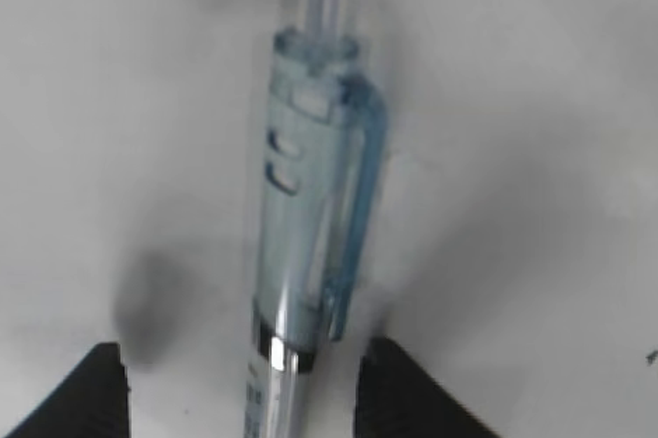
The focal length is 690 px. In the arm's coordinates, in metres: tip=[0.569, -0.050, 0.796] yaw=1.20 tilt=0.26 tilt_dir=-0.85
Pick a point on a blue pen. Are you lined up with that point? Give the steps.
Blue pen: at (297, 356)
Going straight down, the gripper lands at: (238, 361)
Gap right in the picture ≈ 0.010 m
Gap up in the picture ≈ 0.009 m
Picture right, in the arm's axes = (cos(yaw), sin(yaw)) = (cos(1.20), sin(1.20)) = (0.362, 0.932)
Picture up, in the arm's axes = (-sin(yaw), cos(yaw)) = (-0.932, 0.362)
Move = gap right * picture right + gap up * picture up = 0.010 * (0.362, 0.932) + 0.009 * (-0.932, 0.362) = (-0.005, 0.013) m
New position = tip + move = (0.569, -0.050) + (-0.005, 0.013) = (0.564, -0.037) m
Length of the move = sqrt((-0.005)^2 + 0.013^2) = 0.014 m
Lined up (within 0.02 m)? 0.014 < 0.02, so yes
